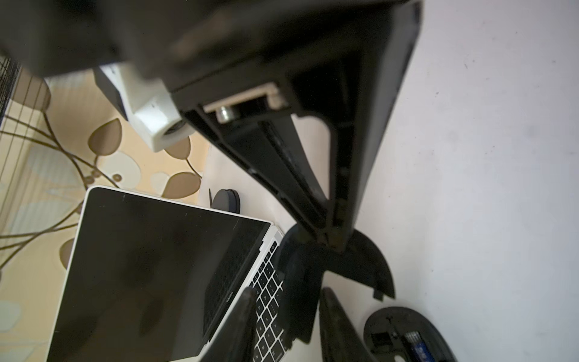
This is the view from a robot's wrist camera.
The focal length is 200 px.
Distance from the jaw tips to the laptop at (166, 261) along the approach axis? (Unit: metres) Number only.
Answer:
0.121
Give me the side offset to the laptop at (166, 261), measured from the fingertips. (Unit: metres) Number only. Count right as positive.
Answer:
-0.155
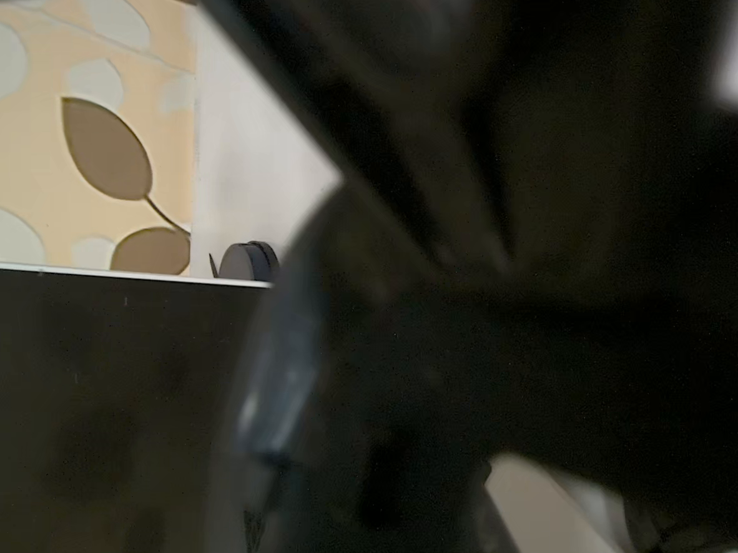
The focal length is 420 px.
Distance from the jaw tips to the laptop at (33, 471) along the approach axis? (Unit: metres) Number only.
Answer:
0.072
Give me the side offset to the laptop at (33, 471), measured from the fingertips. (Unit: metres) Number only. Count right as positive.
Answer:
-0.176
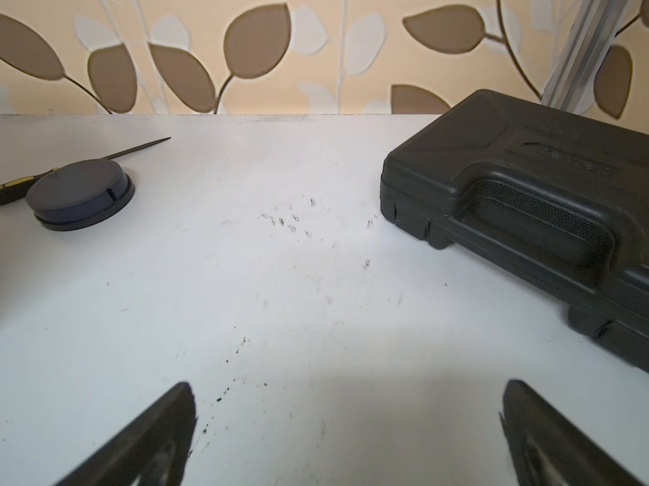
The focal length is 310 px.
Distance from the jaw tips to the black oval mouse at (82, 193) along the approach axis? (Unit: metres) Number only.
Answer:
0.205
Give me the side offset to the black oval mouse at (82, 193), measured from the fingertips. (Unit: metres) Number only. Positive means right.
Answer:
-0.240
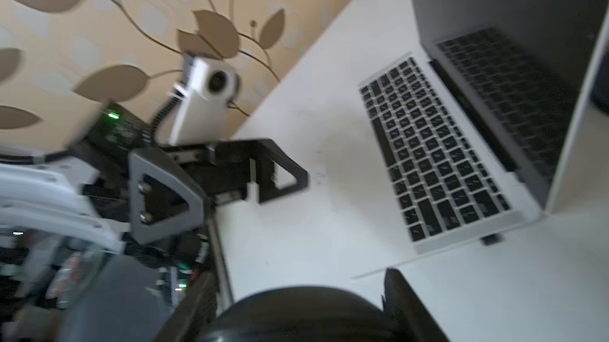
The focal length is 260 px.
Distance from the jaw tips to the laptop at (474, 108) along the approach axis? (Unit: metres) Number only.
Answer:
0.225
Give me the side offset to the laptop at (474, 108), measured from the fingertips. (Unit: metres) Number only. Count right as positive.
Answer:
+0.209
